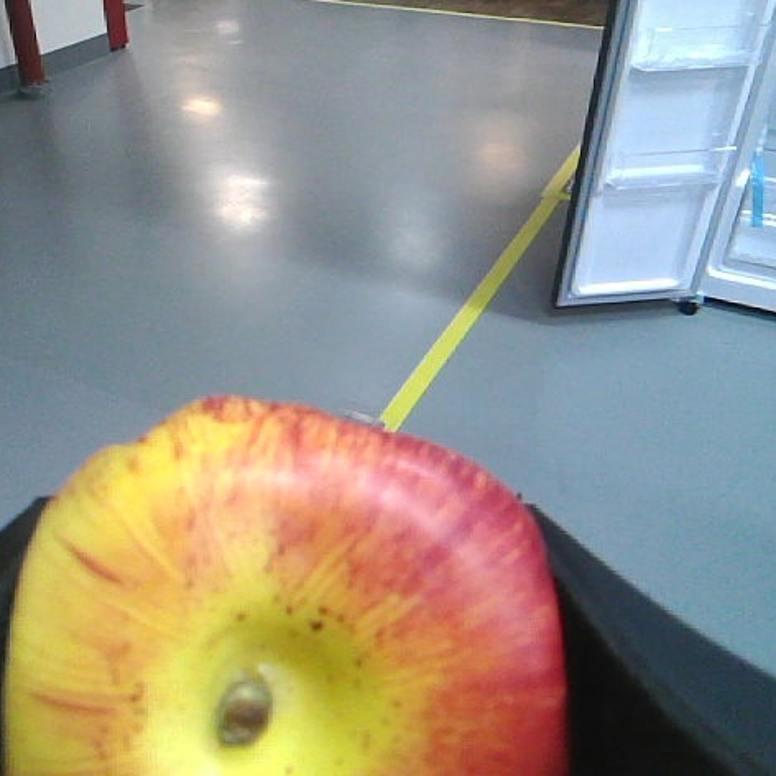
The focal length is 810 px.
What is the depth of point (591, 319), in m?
2.187
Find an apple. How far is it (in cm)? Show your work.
Position in the image: (308, 530)
Edge pixels: (17, 586), (553, 586)
Span in the image = 553 - 17 = 536 px
Actual span ~ 6.0 cm
Distance from the camera = focal length * actual span / span in the image = 810 * 6.0 / 536 = 9.1 cm
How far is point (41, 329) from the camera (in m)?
2.219
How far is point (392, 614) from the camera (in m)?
0.088
